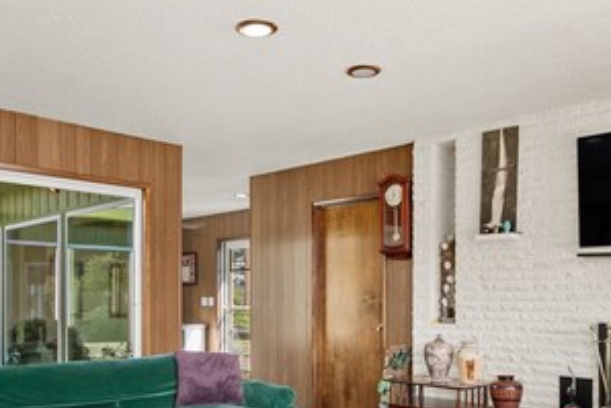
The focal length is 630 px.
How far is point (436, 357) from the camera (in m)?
4.81
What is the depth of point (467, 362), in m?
4.70
